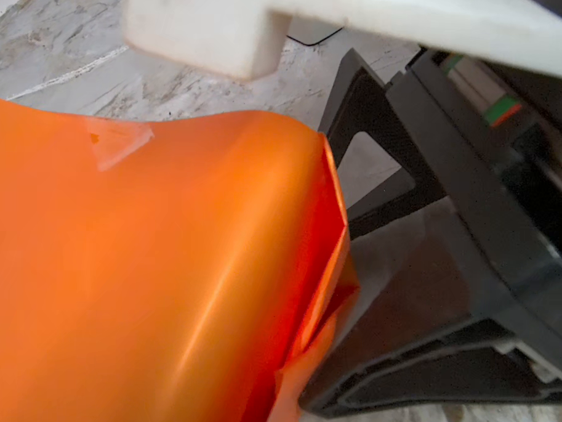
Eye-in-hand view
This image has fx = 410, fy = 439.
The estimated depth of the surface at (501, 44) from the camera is 3.0 inches.
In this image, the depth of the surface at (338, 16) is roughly 2.9 inches.
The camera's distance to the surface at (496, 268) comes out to 3.1 inches.
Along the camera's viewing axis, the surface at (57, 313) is 4.2 inches out.
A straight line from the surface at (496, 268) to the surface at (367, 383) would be 1.9 inches long.
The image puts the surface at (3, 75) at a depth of 14.2 inches.
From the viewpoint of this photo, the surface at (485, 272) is 3.1 inches away.
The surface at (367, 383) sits 4.3 inches from the camera.
